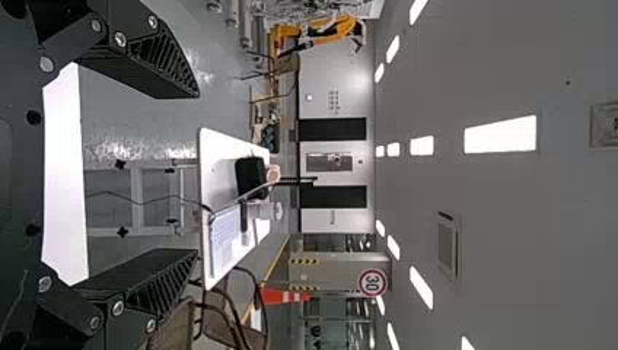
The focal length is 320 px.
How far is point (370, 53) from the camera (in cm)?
959.0
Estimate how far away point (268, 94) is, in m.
5.71
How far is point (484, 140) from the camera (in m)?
3.11
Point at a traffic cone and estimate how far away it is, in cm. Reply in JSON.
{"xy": [276, 296], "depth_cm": 461.2}
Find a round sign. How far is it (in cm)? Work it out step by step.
Location: (372, 280)
Edges: (369, 269), (376, 296)
Size in the image = √((376 − 369)² + (296 − 269)²) = 28 px
Physical size ≈ 44.3 cm
Distance from the camera = focal length × physical size ÷ size in the image = 320 × 44.3 ÷ 28 = 506.3 cm
